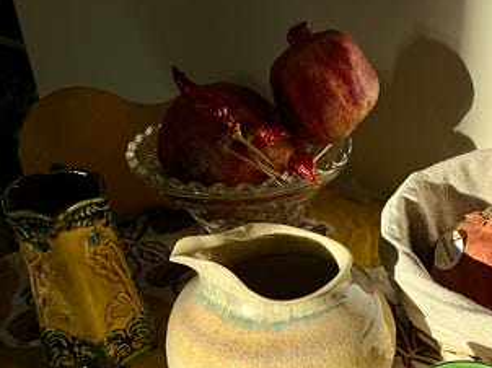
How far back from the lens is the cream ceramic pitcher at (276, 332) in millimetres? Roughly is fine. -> 629
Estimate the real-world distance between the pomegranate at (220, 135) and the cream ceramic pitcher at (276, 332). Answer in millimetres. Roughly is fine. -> 248
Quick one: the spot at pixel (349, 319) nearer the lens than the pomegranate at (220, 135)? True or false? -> true
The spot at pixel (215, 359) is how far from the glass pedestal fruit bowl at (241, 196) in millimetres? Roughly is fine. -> 218
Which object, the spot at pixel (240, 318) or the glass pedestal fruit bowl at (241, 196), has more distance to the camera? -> glass pedestal fruit bowl at (241, 196)
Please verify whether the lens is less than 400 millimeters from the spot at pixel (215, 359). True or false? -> false
